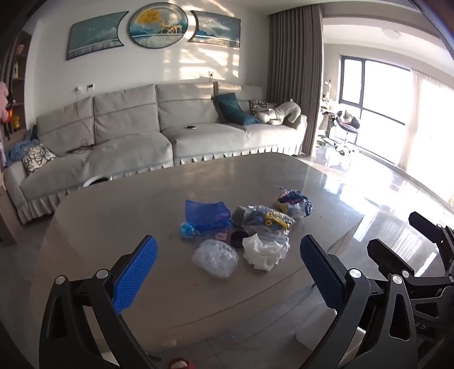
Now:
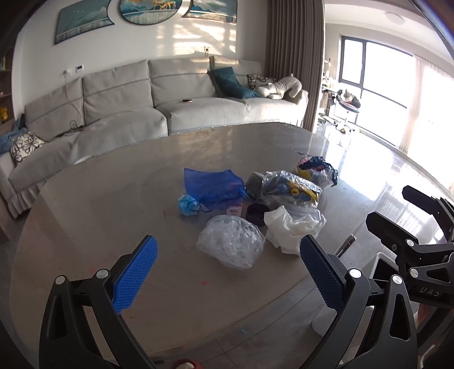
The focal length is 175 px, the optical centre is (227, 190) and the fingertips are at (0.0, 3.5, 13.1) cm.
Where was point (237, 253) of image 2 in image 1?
[218, 266]
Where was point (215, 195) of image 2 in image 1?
[207, 225]
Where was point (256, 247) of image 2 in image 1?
[231, 262]
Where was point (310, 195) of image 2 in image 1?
[282, 225]
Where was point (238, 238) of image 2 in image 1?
[219, 256]
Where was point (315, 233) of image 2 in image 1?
[280, 255]
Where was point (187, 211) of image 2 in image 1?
[187, 235]
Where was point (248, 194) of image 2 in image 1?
[232, 224]
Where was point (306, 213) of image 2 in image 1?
[276, 239]
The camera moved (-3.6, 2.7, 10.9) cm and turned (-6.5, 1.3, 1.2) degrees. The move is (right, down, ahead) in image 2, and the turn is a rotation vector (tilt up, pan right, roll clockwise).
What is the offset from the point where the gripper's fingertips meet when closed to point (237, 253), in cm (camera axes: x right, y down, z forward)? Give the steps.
In image 1: (218, 266)
Lens distortion: too large to triangulate
Depth by eye ≈ 22.1 cm
Right of the camera ≈ 1.3 cm
Down from the camera ≈ 8.3 cm
From the fingertips = (right, down, depth) - fingertips = (1.3, 8.3, 22.1) - (0.0, 3.5, 13.1) = (1.3, 4.8, 9.0) cm
Would closing now pinch that exact spot? no
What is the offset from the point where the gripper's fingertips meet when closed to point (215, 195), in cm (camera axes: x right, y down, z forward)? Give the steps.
In image 1: (207, 225)
Lens distortion: too large to triangulate
Depth by eye ≈ 31.6 cm
Right of the camera = (x - centre x) * depth / focal length = (215 - 227) * 31.6 / 175 = -2.2 cm
Down from the camera = (y - centre y) * depth / focal length = (195 - 190) * 31.6 / 175 = 0.9 cm
From the fingertips = (right, down, depth) - fingertips = (-2.2, 0.9, 31.6) - (0.0, 3.5, 13.1) = (-2.2, -2.6, 18.5) cm
Would closing now pinch that exact spot? no
